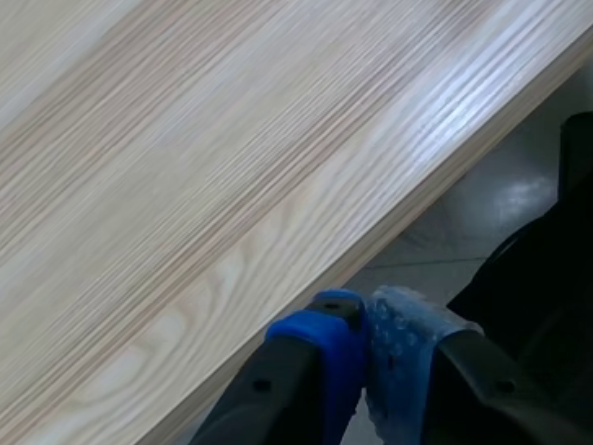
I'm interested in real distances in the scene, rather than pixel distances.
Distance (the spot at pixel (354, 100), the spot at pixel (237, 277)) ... 3.3 inches
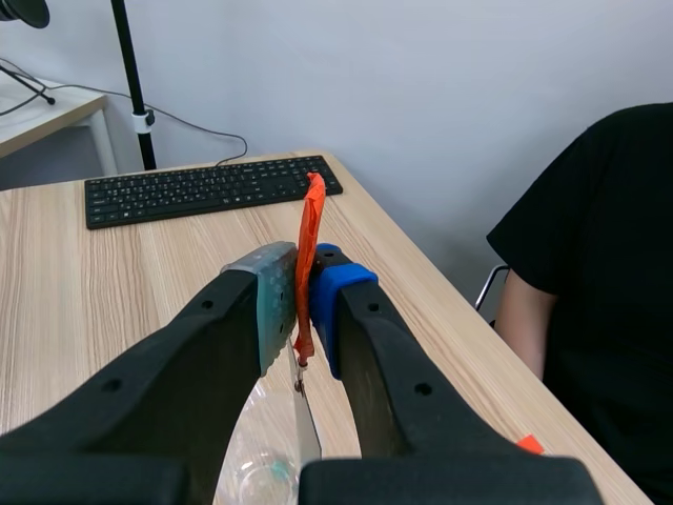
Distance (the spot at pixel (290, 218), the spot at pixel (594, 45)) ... 22.2 inches
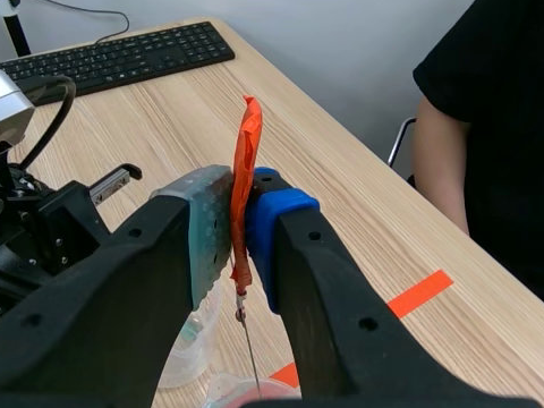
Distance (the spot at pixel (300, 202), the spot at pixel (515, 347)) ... 16.8 inches
